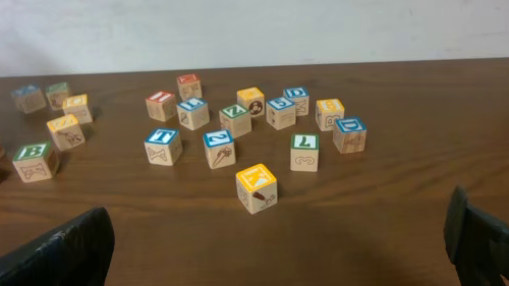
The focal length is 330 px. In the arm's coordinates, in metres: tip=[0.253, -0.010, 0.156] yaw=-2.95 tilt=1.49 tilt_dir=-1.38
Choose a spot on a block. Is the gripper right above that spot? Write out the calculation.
Block: at (36, 162)
Going straight down, the gripper lands: below the image
Gap right in the image: about -0.259 m
Gap up in the image: about 0.210 m
Image right, in the arm's axes = (cos(yaw), sin(yaw)) = (cos(-2.95), sin(-2.95)) = (-0.982, -0.190)
Image up, in the arm's axes = (-sin(yaw), cos(yaw)) = (0.190, -0.982)
Move = gap right * image right + gap up * image up = -0.259 * (-0.982, -0.190) + 0.210 * (0.190, -0.982) = (0.294, -0.157) m
New position = tip + move = (0.253, -0.010) + (0.294, -0.157) = (0.547, -0.167) m
Distance to move = sqrt(0.294^2 + (-0.157)^2) = 0.333 m
Lined up (within 0.02 m)? 0.333 >= 0.02, so no
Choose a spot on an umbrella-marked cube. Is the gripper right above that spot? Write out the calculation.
Umbrella-marked cube: at (350, 131)
Going straight down, the gripper lands: below the image
Gap right in the image: about 0.078 m
Gap up in the image: about 0.256 m
Image right, in the arm's axes = (cos(yaw), sin(yaw)) = (cos(-2.95), sin(-2.95)) = (-0.982, -0.190)
Image up, in the arm's axes = (-sin(yaw), cos(yaw)) = (0.190, -0.982)
Move = gap right * image right + gap up * image up = 0.078 * (-0.982, -0.190) + 0.256 * (0.190, -0.982) = (-0.028, -0.266) m
New position = tip + move = (0.253, -0.010) + (-0.028, -0.266) = (0.225, -0.276) m
Distance to move = sqrt((-0.028)^2 + (-0.266)^2) = 0.267 m
Lined up (within 0.02 m)? 0.267 >= 0.02, so no
